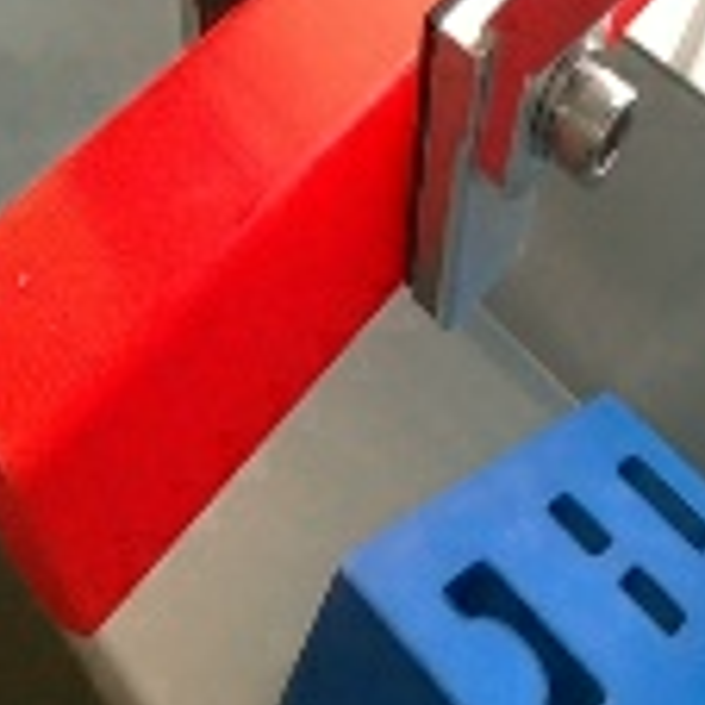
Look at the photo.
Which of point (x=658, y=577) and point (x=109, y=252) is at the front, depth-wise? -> point (x=109, y=252)
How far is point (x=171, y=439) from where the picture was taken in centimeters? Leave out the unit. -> 11.0
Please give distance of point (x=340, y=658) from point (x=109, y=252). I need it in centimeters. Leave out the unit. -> 20.3
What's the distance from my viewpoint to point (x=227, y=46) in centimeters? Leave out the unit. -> 11.8
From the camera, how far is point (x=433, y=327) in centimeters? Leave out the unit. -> 55.7
